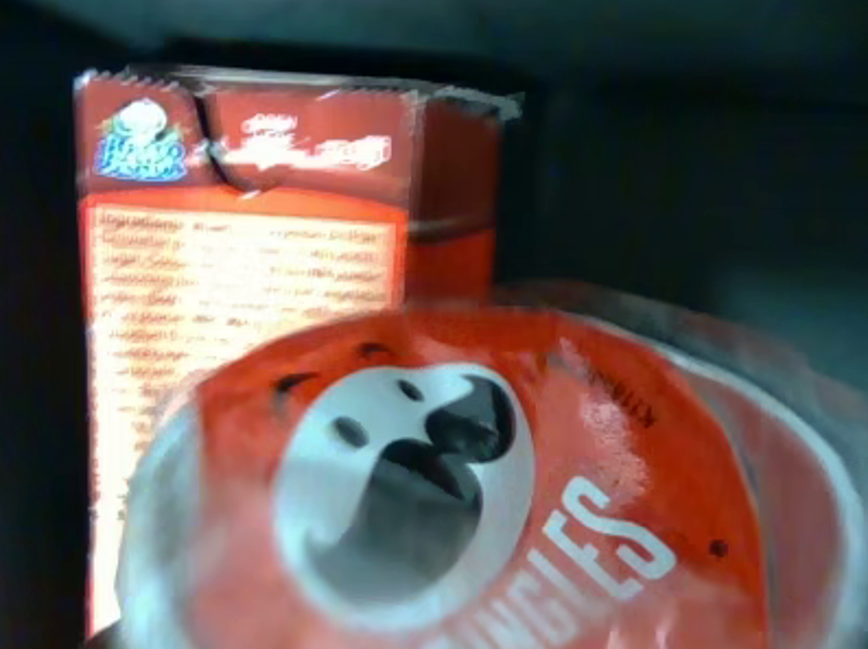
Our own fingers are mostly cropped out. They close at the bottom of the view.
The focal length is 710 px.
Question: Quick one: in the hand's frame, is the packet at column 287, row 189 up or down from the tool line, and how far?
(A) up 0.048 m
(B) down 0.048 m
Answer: (A) up 0.048 m

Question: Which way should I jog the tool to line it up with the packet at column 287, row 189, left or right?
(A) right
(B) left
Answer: (B) left

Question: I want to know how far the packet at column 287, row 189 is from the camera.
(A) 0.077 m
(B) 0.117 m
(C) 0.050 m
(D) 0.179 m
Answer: (B) 0.117 m

